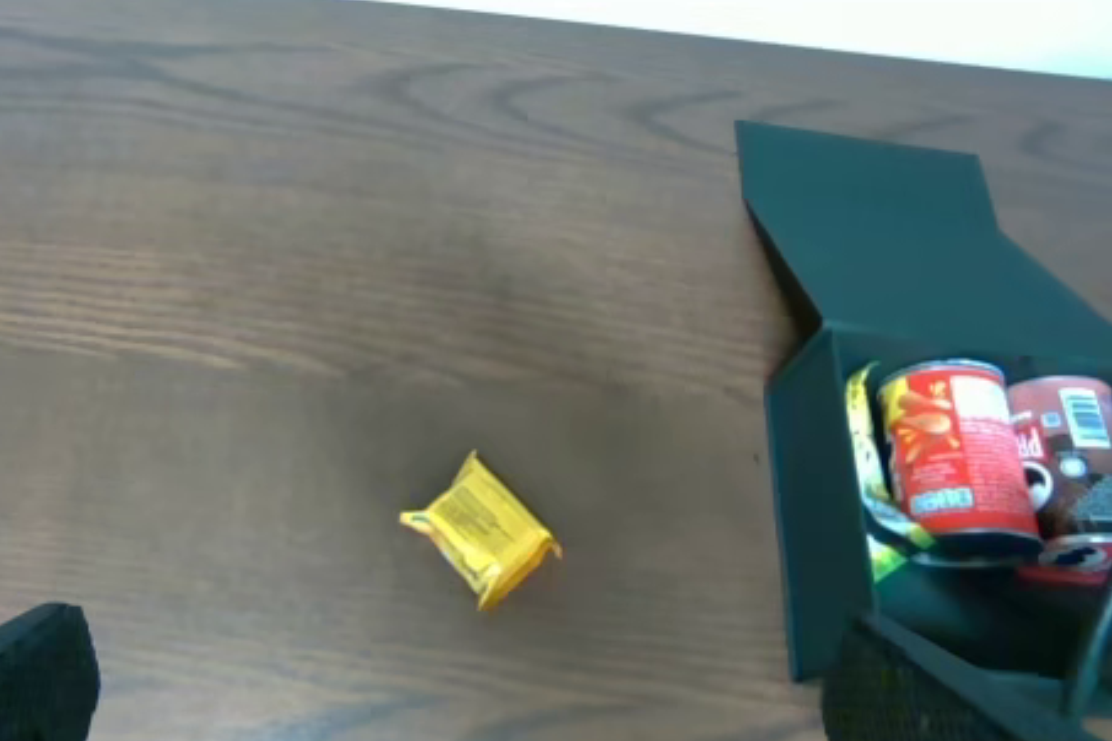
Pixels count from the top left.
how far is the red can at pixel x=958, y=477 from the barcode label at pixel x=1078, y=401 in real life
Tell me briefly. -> 0.098 m
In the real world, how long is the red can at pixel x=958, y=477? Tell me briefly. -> About 0.109 m.
